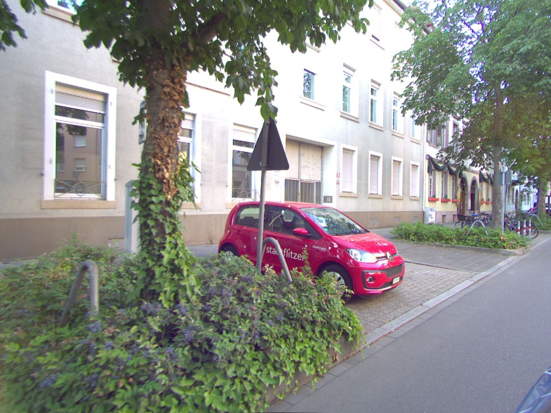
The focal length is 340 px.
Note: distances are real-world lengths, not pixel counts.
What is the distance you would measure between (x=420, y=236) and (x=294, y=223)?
8.09 m

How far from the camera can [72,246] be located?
5.13m

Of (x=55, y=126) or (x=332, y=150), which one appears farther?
(x=332, y=150)

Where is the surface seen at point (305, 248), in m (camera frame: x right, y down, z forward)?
(0.49, 0.65, 5.50)

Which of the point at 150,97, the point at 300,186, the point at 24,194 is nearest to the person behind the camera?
the point at 150,97

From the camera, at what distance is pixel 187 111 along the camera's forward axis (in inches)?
124

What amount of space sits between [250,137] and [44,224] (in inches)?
251

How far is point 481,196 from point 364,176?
832 inches

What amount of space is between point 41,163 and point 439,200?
23.3 metres

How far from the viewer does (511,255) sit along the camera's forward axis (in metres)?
10.2

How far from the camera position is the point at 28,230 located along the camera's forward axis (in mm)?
7065

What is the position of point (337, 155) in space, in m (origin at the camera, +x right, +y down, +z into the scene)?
(2.69, -2.14, 14.82)

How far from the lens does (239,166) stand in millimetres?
13536

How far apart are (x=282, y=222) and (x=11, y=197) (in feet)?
17.8

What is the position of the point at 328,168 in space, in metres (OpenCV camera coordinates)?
(2.34, -1.62, 14.96)

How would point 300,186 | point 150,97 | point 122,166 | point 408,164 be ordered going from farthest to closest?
point 408,164 > point 300,186 > point 122,166 > point 150,97

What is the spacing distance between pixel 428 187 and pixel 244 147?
51.1 feet

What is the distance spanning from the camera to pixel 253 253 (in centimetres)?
631

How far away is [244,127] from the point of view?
11.3 meters

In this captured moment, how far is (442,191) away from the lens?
79.4 ft

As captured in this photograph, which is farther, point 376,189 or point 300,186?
point 376,189

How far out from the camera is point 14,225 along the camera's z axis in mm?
6903
